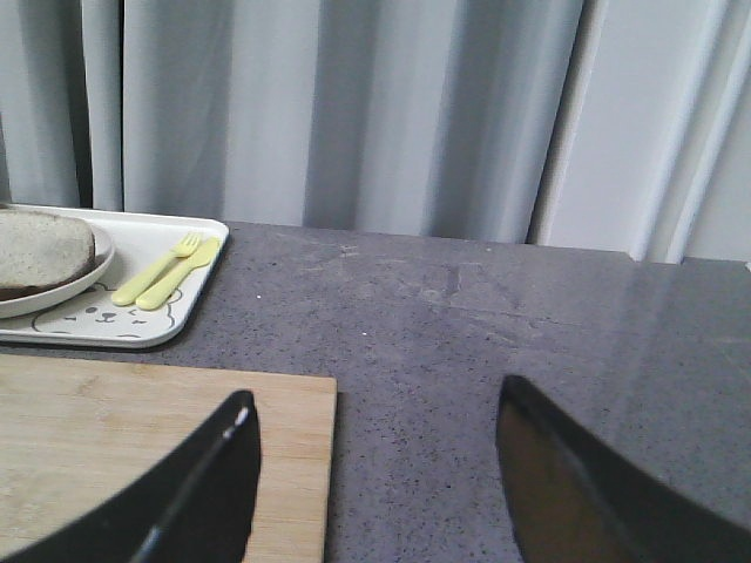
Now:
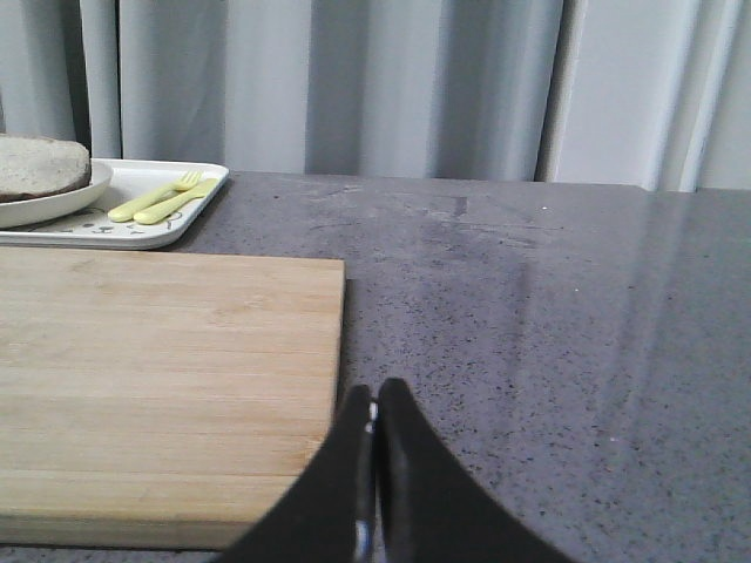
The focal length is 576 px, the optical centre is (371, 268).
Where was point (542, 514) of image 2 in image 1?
out of view
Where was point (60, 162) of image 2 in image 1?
[64, 244]
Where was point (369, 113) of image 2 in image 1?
[368, 170]
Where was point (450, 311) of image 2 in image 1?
[433, 442]
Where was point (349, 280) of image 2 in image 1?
[340, 396]
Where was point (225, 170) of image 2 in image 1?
[225, 229]
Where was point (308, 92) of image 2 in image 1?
[309, 148]
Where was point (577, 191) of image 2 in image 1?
[567, 261]
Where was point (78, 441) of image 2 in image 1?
out of view
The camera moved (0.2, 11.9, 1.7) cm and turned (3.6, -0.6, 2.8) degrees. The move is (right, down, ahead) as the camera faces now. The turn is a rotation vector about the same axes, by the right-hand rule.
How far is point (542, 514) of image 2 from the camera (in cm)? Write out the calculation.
Match in image 1: out of view, so can't triangulate
Depth ≈ 22.6 cm
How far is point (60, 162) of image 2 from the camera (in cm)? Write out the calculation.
Match in image 1: (64, 244)
Lens distortion: small
Corrected for the turn = (64, 244) rotated by (-3.6, 0.6, -2.8) degrees = (72, 295)
Parallax in y = 295 - 162 = 133 px
Pixels from centre = 295 - 268 = 27 px
Depth = (focal length · move down - pixels from centre · move ahead) / parallax = (576 · 11.9 - 27 · 1.7) / 133 = (6854.4 - 45.9) / 133 = 6808.5 / 133 = 51.2 cm
